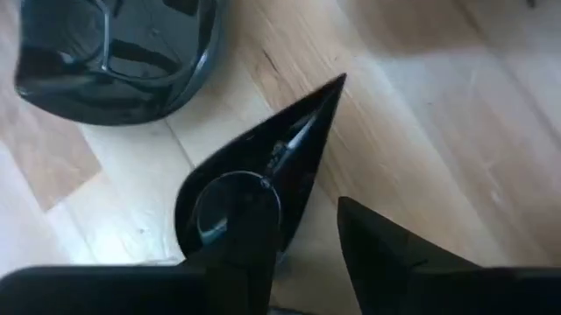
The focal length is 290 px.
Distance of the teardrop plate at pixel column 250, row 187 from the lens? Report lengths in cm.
Approximately 11.2 cm
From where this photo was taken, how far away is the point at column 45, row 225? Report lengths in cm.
Approximately 15.0 cm
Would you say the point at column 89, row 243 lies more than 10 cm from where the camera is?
Yes
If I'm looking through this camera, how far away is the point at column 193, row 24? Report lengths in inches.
Approximately 4.7 in
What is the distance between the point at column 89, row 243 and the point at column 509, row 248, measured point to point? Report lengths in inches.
Approximately 7.3 in
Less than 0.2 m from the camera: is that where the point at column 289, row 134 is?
Yes
